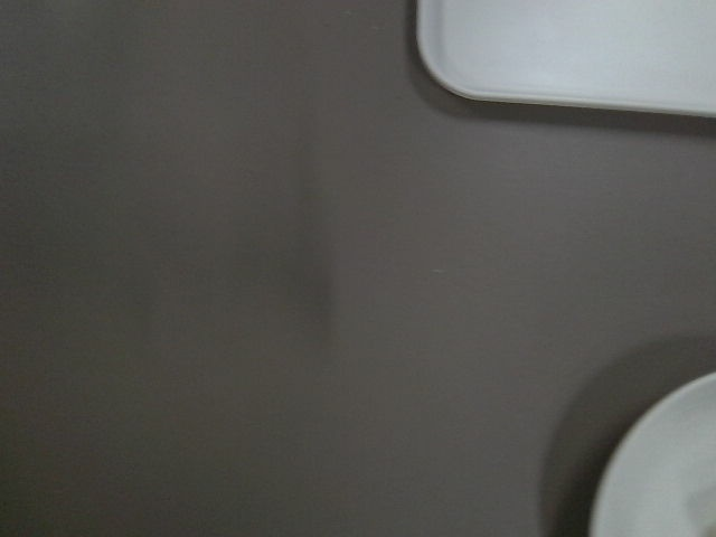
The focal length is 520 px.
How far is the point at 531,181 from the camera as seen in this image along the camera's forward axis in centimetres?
29.2

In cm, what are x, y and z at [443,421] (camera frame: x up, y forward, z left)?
(-7.9, 27.6, -4.5)

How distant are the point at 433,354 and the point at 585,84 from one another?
0.580 ft

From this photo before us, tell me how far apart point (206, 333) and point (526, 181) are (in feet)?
0.640

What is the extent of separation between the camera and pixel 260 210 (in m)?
0.287

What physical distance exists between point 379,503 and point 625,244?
0.195 metres

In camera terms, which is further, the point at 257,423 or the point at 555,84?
the point at 555,84

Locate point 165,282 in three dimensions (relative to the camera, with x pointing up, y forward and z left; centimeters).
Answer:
(-0.6, 28.1, 10.4)

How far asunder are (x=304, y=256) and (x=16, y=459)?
183mm

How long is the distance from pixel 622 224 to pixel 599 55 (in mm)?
99

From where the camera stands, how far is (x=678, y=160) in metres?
0.296

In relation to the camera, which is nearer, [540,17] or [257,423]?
[257,423]

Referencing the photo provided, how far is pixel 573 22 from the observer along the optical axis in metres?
0.303

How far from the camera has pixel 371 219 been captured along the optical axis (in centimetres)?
28.8

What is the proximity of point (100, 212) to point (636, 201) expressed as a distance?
298 millimetres

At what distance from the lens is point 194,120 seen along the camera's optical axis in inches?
11.46

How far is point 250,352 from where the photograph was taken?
279mm

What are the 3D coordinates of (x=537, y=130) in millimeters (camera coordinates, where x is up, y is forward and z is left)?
(80, 296, -102)

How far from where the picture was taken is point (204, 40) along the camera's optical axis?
11.66 inches

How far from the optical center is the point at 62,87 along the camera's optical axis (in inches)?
11.44
